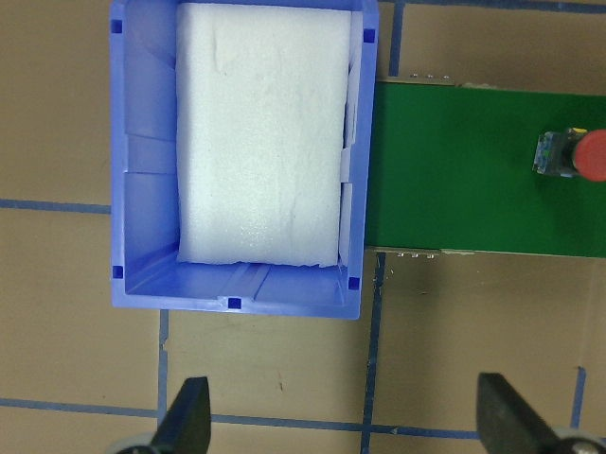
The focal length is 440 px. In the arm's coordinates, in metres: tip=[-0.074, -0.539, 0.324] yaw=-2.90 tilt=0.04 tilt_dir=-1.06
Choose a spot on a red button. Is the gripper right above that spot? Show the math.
Red button: pixel (582, 155)
Where the gripper would land: (323, 262)
Error right in the image ≈ 0.189 m
Error up in the image ≈ 0.095 m
Image right, in the arm's axes = (cos(yaw), sin(yaw)) = (cos(-2.90), sin(-2.90)) = (-0.971, -0.239)
Image up, in the arm's axes = (-sin(yaw), cos(yaw)) = (0.239, -0.971)
Move = error right × image right + error up × image up = 0.189 × (-0.971, -0.239) + 0.095 × (0.239, -0.971) = (-0.161, -0.137) m
Goal = tip + move = (-0.074, -0.539) + (-0.161, -0.137) = (-0.235, -0.676) m
Distance to move = √((-0.161)² + (-0.137)²) = 0.211 m
Lined up (within 0.02 m)? 0.211 ≥ 0.02, so no
